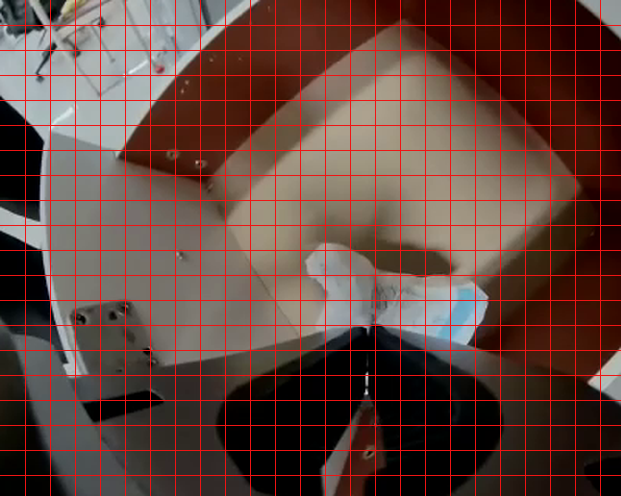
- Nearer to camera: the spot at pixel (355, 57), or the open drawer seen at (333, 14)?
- The open drawer seen at (333, 14).
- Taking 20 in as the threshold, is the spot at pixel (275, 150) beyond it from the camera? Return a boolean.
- False
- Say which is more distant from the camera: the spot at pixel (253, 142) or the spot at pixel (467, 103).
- The spot at pixel (253, 142).
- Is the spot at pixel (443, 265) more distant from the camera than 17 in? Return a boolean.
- False
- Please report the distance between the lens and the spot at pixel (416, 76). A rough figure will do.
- 8 in.
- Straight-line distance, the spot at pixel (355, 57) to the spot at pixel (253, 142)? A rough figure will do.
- 6 in.
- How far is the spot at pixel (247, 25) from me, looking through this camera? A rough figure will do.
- 6 in.
